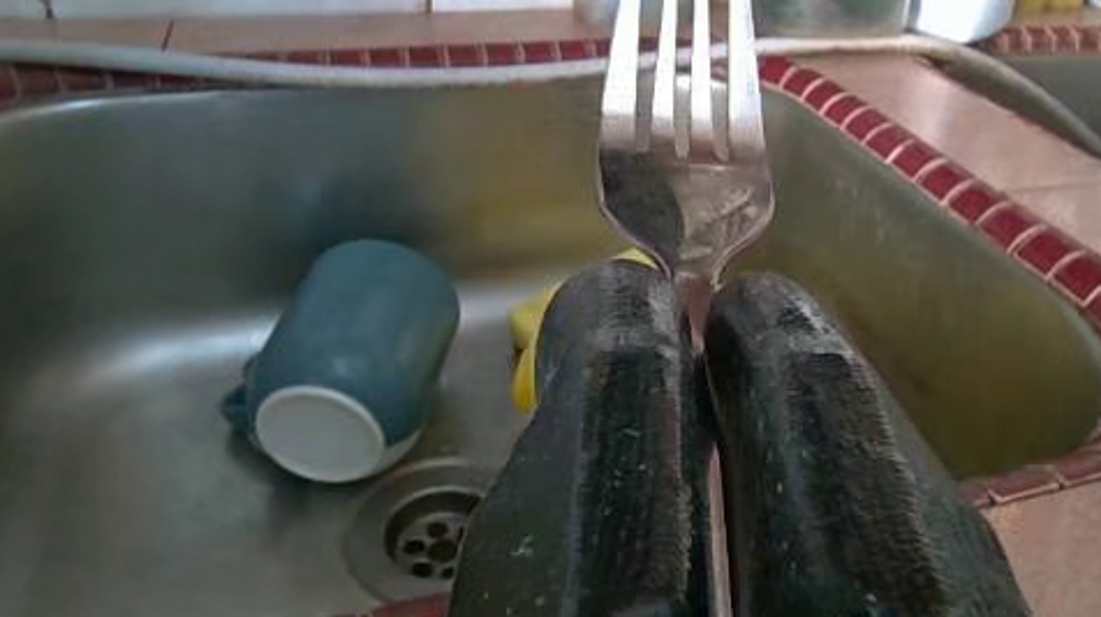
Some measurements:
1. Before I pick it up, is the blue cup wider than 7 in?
Nope.
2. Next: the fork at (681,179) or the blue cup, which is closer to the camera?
fork
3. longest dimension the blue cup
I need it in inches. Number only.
4.3
